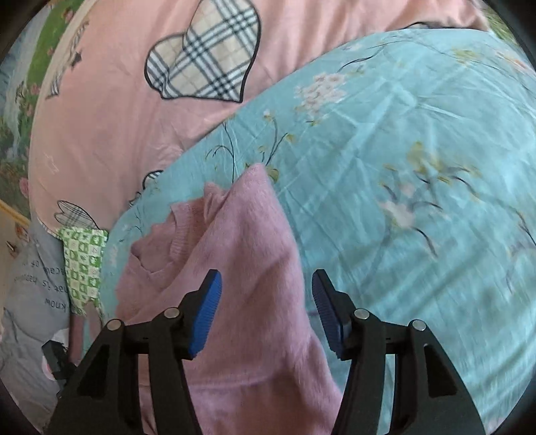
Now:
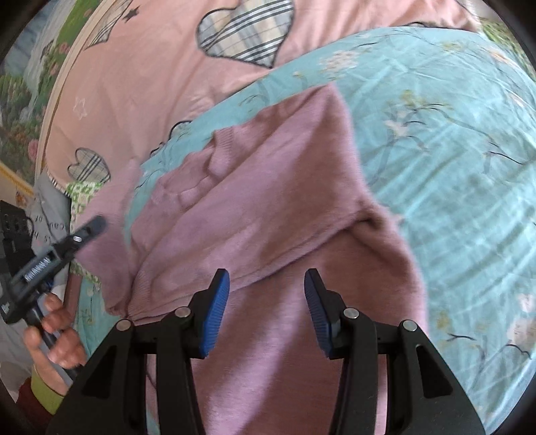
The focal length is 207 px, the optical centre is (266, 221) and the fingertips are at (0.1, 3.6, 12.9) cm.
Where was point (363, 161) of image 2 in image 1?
[346, 265]
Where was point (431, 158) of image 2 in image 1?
[439, 266]
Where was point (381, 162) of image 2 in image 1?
[370, 271]
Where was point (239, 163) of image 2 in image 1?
[204, 241]
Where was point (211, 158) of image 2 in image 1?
[172, 242]
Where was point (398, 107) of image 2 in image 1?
[404, 176]
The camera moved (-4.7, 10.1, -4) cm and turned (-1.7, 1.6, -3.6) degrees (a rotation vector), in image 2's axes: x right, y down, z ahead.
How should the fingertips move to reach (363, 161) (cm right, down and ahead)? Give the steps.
Same point in image 1: (346, 265)
Lens distortion: too large to triangulate
Depth by eye ≈ 19.7 cm
Right of the camera ≈ 10.5 cm
Down from the camera ≈ -6.5 cm
From the fingertips = (right, down, depth) − fingertips = (10.5, -6.5, 19.7) − (0.1, 3.6, 12.9) = (10.4, -10.1, 6.8) cm
Between the fingers? no
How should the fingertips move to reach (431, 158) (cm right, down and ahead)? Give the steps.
Same point in image 1: (439, 266)
Lens distortion: too large to triangulate
Depth by eye ≈ 15.1 cm
Right of the camera ≈ 16.7 cm
Down from the camera ≈ -6.4 cm
From the fingertips = (right, down, depth) − fingertips = (16.7, -6.4, 15.1) − (0.1, 3.6, 12.9) = (16.6, -10.0, 2.2) cm
Between the fingers? no
